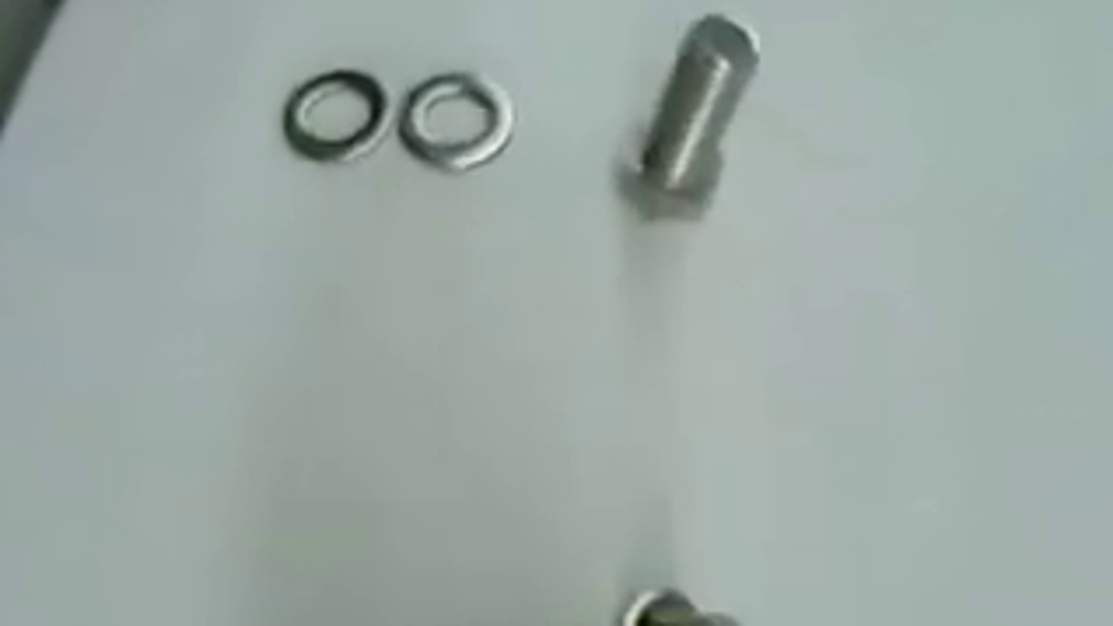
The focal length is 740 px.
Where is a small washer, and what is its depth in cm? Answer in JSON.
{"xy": [446, 89], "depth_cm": 22.7}
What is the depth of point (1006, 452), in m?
0.203
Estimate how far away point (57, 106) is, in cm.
22.0
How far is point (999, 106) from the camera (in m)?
0.250
